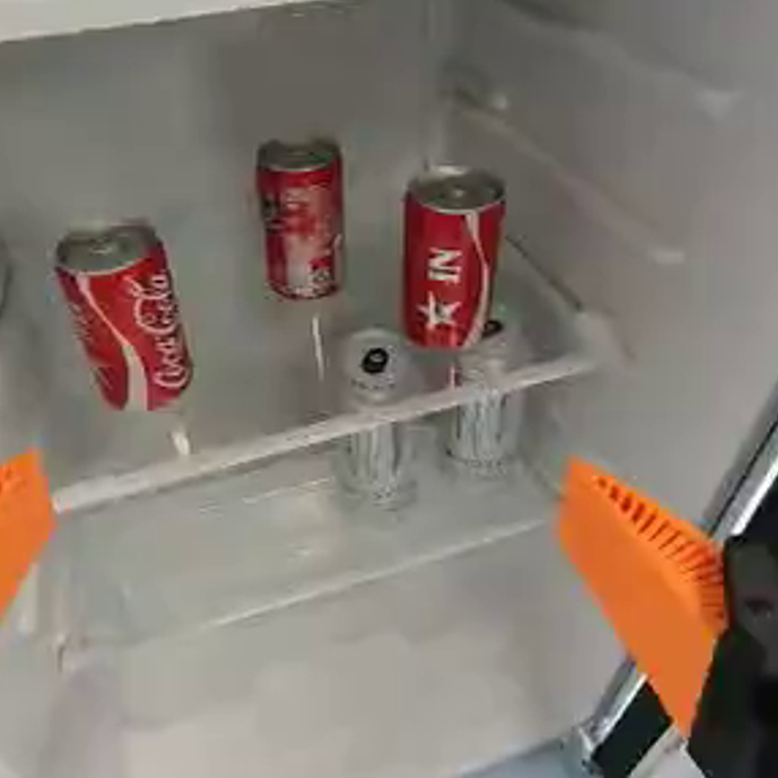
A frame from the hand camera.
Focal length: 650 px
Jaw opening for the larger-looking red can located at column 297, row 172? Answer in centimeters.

5.2 centimeters

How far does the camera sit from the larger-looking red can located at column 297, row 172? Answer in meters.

0.405 meters

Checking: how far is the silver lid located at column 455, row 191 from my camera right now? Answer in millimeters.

369 millimeters

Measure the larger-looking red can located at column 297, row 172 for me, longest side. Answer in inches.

4.2 inches

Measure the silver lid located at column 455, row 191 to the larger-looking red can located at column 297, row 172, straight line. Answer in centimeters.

10.0 centimeters

